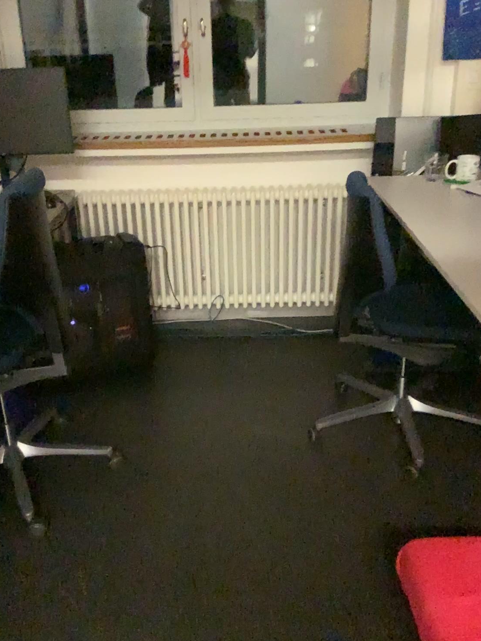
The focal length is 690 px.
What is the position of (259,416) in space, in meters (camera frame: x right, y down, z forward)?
(0.07, 0.38, 2.74)

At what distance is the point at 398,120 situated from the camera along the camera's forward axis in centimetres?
291

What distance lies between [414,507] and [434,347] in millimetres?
550

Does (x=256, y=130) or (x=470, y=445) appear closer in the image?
(x=470, y=445)

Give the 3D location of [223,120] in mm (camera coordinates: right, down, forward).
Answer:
(-79, -927, 3218)

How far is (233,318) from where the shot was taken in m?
3.48

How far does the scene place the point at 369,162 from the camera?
2.89 meters

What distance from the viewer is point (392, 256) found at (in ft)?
8.48

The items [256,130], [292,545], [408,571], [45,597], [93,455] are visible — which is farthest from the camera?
[256,130]

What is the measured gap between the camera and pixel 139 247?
302 cm

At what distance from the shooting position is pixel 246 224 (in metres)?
3.40

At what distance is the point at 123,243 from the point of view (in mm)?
2951

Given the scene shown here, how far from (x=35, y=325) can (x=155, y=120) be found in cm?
142

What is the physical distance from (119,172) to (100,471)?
5.04 ft

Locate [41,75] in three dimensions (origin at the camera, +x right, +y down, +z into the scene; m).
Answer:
(-0.79, -0.98, 2.75)

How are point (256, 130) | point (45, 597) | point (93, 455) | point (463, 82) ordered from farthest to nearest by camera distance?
point (256, 130), point (463, 82), point (93, 455), point (45, 597)

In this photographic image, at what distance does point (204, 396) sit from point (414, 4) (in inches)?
74.3

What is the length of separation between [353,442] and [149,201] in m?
1.53

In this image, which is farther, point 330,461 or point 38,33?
point 38,33

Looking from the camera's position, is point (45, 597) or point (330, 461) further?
point (330, 461)

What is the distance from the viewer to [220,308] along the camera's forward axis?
3.51 meters

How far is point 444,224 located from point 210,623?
134 centimetres

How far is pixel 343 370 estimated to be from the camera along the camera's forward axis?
3089 millimetres
